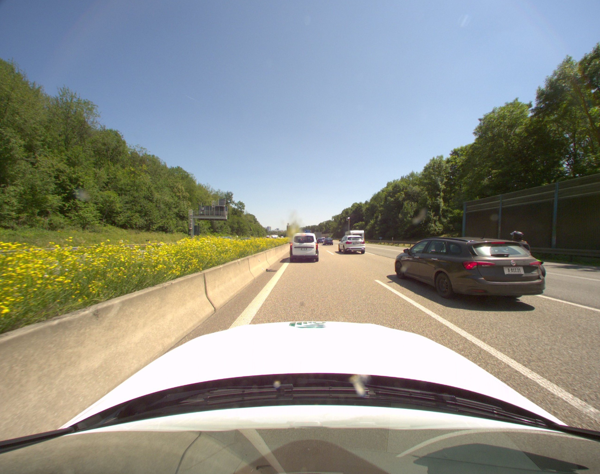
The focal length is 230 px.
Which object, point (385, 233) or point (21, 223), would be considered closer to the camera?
point (21, 223)

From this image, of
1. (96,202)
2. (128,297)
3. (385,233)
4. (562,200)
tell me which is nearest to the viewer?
(128,297)

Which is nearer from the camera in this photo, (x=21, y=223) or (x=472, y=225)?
(x=472, y=225)

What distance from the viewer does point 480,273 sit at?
4433 millimetres

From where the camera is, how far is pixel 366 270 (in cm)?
992

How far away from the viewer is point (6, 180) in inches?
1030

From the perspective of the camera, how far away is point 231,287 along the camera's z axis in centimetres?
588

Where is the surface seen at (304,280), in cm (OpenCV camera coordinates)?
(18, 150, 787)

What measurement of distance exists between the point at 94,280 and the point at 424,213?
48.7 metres

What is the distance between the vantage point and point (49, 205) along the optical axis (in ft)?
101

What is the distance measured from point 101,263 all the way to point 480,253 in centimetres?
643

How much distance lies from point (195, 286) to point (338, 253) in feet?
55.3

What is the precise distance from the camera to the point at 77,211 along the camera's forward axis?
34201mm

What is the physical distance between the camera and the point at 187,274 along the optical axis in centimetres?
430

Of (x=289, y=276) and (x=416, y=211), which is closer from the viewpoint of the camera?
(x=289, y=276)

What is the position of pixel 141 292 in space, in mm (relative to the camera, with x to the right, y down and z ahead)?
(-2022, 697, 2931)

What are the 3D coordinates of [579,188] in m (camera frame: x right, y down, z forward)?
(16.13, -2.75, 12.65)

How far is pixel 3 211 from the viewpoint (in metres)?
24.0

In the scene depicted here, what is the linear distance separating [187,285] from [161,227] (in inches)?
2089

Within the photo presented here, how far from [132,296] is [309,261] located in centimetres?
1165

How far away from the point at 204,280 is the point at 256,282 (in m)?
3.10

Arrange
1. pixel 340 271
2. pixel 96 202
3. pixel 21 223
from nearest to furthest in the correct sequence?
pixel 340 271
pixel 21 223
pixel 96 202

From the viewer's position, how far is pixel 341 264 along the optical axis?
12.2 metres
